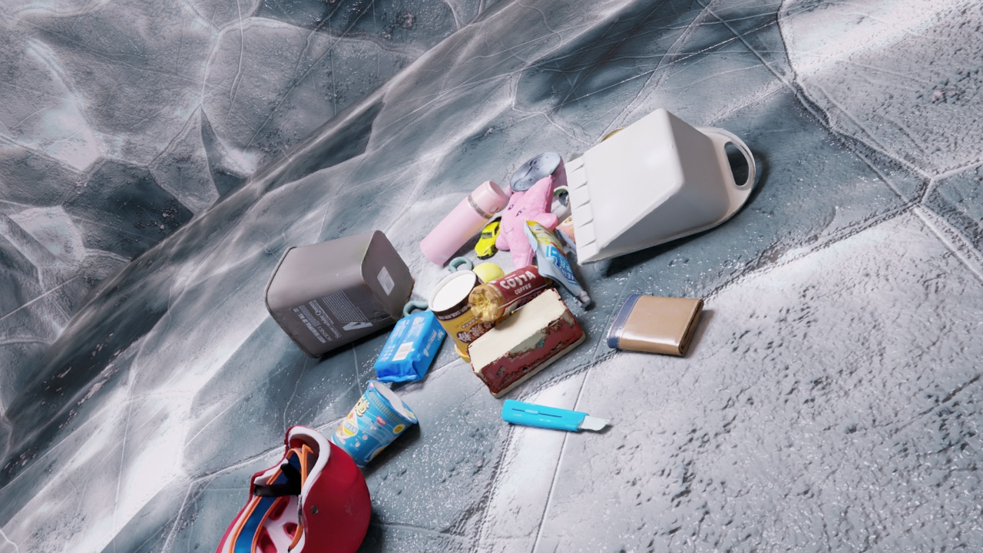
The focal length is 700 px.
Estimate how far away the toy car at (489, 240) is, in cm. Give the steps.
Edges: (495, 216), (490, 256)
Real size parallel to the image plane ≈ 8.0 cm
Apparent size = √((495 - 490)² + (256 - 216)²) = 40 px
Depth = focal length × real size / apparent size = 700 × 8.0 / 40 = 140.0 cm
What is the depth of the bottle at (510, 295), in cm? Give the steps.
Edges: (473, 314), (538, 270)
Real size parallel to the image plane ≈ 12.4 cm
Apparent size = √((538 - 473)² + (314 - 270)²) = 78 px
Depth = focal length × real size / apparent size = 700 × 12.4 / 78 = 111.3 cm
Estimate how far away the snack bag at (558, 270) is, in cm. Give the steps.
Edges: (537, 222), (583, 307)
Real size parallel to the image plane ≈ 15.5 cm
Apparent size = √((583 - 537)² + (307 - 222)²) = 97 px
Depth = focal length × real size / apparent size = 700 × 15.5 / 97 = 111.9 cm
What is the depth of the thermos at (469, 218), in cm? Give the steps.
Edges: (427, 258), (500, 187)
Real size parallel to the image plane ≈ 20.6 cm
Apparent size = √((500 - 427)² + (258 - 187)²) = 102 px
Depth = focal length × real size / apparent size = 700 × 20.6 / 102 = 141.4 cm
